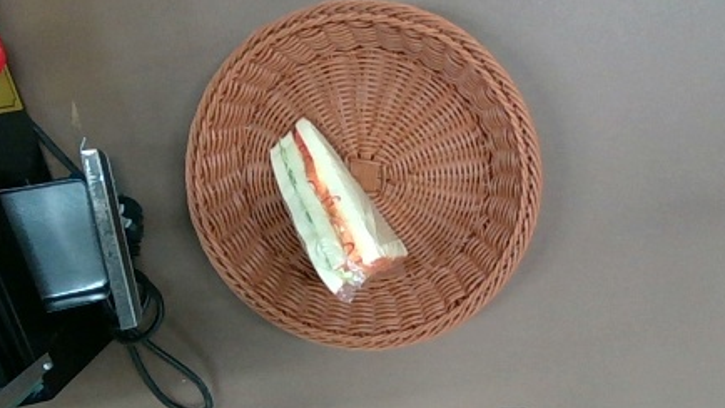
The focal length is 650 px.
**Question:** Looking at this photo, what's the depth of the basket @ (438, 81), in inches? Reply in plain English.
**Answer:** The distance between the lens and the basket @ (438, 81) is 21.8in.

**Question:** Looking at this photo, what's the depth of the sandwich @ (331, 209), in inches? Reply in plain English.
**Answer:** The distance between the lens and the sandwich @ (331, 209) is 19.6in.

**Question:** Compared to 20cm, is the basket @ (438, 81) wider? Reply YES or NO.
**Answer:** YES

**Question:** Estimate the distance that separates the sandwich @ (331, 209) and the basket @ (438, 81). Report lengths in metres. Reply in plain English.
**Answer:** From the sandwich @ (331, 209) to the basket @ (438, 81) it is 0.149m.

